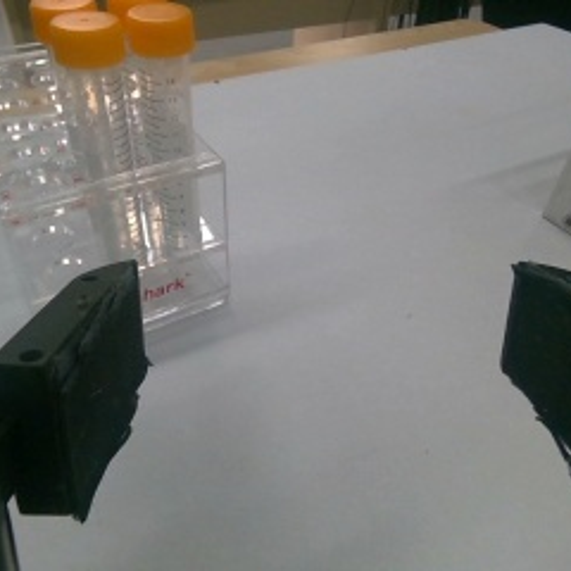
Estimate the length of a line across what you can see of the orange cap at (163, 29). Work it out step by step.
Real size ≈ 2.0 cm
Edges: (127, 29), (193, 29)
Size in pixels = 193 − 127 = 66 px
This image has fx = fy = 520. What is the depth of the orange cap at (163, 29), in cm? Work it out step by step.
Distance from the camera = focal length × real size ÷ size in pixels = 520 × 2.0 ÷ 66 = 15.8 cm
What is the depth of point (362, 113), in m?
0.389
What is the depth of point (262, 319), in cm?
23.1
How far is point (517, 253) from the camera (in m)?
0.270
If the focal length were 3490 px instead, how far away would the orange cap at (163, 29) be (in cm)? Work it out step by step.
Distance from the camera = focal length × real size ÷ size in pixels = 3490 × 2.0 ÷ 66 = 105.8 cm
